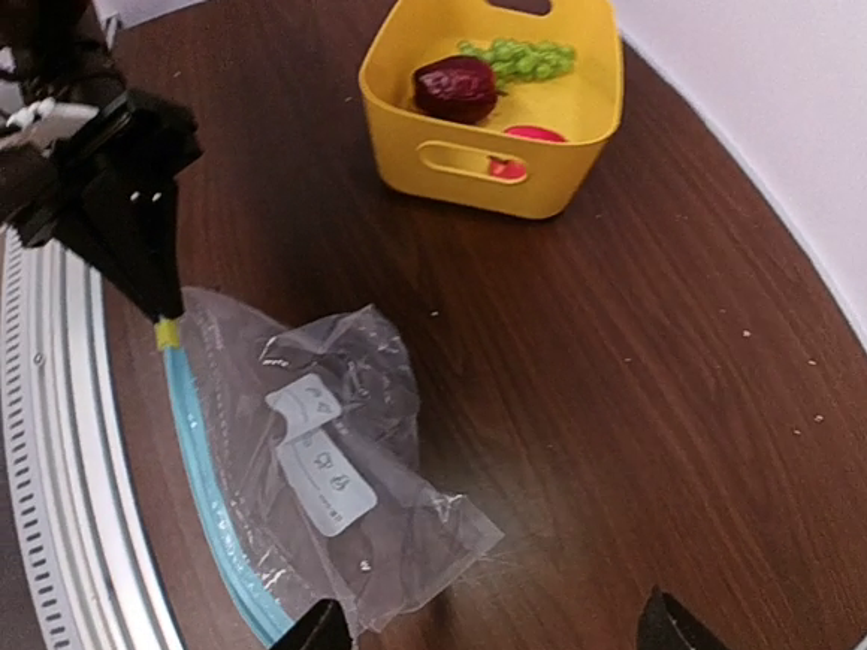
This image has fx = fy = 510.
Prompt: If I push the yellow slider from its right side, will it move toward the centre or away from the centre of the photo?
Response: Away from the centre

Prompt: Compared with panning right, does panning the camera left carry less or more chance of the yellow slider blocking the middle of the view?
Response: More

